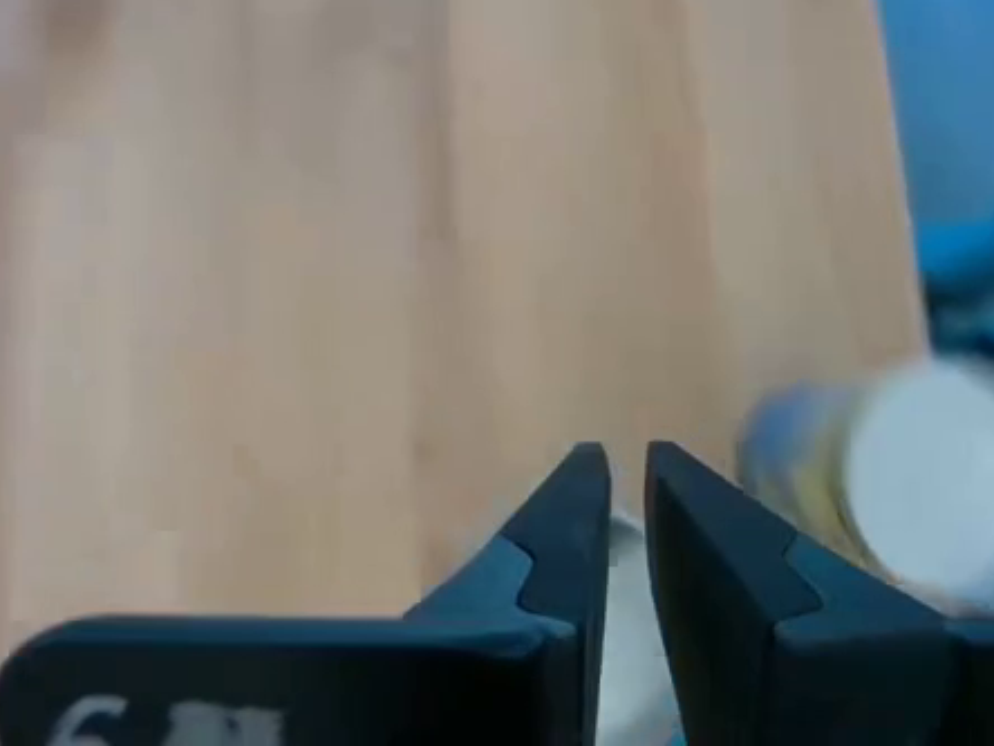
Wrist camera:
1. fingertips to the cream-sided can under 0.2 meters? (Y/N)
Y.
